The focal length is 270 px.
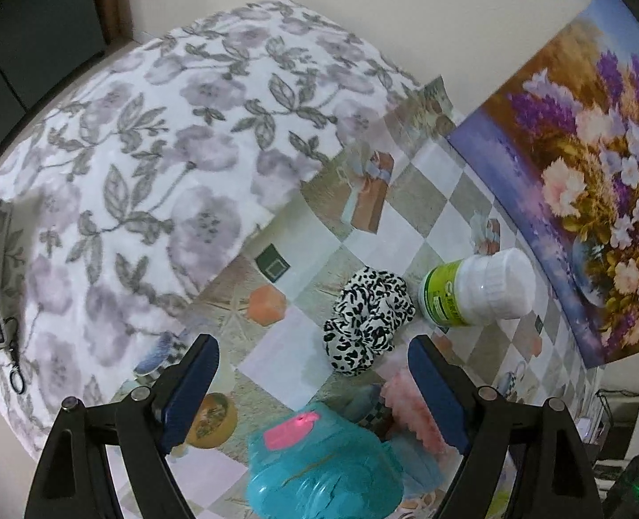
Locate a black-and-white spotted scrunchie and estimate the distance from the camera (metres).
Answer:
(368, 315), 0.190 metres

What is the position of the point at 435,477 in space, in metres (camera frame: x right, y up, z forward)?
(0.108, -0.197, 0.171)

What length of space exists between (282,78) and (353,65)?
0.368 feet

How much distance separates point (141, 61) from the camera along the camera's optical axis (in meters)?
0.218

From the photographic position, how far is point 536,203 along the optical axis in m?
0.281

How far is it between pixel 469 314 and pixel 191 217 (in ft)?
0.770

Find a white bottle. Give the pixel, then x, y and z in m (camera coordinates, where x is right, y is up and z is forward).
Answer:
(477, 291), at (0.116, -0.023, 0.174)

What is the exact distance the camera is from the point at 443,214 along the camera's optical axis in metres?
0.279

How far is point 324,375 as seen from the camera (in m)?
0.207

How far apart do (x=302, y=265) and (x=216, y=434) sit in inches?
6.11

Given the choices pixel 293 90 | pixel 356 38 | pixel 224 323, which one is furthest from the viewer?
pixel 356 38

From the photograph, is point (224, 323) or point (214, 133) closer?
point (224, 323)

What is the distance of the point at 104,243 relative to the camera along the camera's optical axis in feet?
0.578

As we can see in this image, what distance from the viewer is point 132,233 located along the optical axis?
0.186 metres

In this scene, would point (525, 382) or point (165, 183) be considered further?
point (525, 382)

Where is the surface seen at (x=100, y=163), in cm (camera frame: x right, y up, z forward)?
(-20.8, 9.3, 18.6)

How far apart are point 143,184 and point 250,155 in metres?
0.102

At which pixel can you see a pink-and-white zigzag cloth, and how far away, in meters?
[406, 408], 0.186 meters

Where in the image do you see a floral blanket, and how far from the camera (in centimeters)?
(136, 160), 19.8 centimeters

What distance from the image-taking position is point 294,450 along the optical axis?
4.77 inches

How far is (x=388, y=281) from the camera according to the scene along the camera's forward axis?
0.220m
